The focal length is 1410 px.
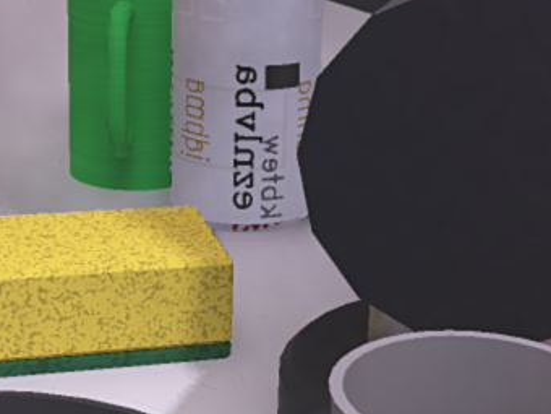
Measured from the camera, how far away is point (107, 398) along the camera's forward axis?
49.5cm

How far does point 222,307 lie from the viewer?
0.521 m

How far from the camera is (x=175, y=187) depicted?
67.3 centimetres

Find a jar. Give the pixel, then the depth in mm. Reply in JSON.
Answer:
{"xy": [243, 65], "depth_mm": 634}

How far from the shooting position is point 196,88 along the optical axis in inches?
25.40

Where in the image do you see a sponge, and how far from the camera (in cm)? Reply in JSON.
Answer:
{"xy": [86, 291], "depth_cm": 50.5}

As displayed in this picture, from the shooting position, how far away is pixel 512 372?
343mm

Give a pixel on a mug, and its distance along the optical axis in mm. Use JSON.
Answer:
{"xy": [145, 49], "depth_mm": 698}

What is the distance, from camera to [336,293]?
23.48 inches

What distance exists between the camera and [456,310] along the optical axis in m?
0.389

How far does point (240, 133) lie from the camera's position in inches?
25.35
